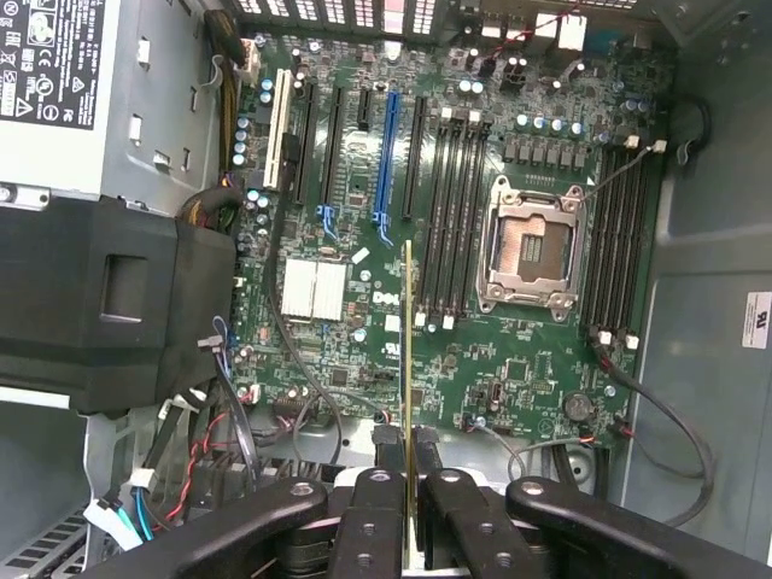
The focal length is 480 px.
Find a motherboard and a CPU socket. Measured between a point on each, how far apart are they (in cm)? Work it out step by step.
Motherboard: pixel (465, 151), depth ≈ 35.6 cm
CPU socket: pixel (528, 259), depth ≈ 35.8 cm
Difference across the image ≈ 9.5 cm
Depth difference = 35.8 − 35.6 = 0.2 cm
Distance = √(difference across the image² + depth difference²) = √(9.5² + 0.2²) = 9.5 cm
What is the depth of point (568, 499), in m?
0.097
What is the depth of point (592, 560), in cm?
9.0
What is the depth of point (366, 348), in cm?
36.4
